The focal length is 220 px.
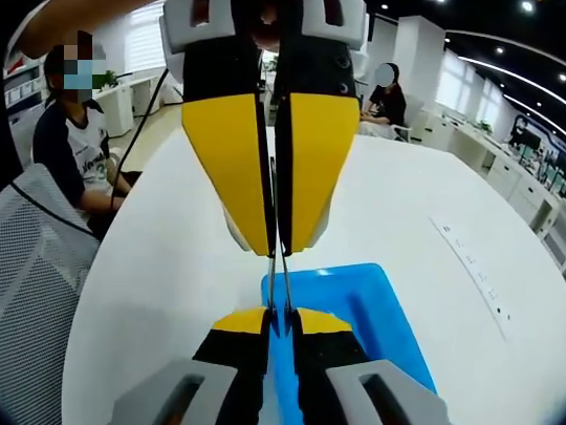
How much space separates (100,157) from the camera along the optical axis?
22.62 inches

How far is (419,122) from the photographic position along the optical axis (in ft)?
10.419

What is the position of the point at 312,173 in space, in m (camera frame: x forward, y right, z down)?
(0.059, 0.008, -0.010)

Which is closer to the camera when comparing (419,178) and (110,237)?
(110,237)

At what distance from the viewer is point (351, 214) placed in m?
0.354

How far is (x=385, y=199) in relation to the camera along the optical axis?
0.401m

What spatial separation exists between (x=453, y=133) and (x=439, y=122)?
0.380 meters

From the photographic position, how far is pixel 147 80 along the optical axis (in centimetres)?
276.2

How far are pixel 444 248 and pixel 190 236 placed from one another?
409mm

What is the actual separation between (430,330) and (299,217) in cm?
25.8

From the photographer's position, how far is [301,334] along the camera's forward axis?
79 mm

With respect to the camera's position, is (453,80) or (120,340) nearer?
(120,340)

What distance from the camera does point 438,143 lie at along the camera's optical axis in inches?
92.44

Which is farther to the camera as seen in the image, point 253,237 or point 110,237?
point 110,237

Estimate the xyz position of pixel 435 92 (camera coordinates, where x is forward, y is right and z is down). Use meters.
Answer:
(3.158, 3.033, -2.368)

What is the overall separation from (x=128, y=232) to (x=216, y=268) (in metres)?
0.152

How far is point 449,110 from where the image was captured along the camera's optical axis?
3.457m
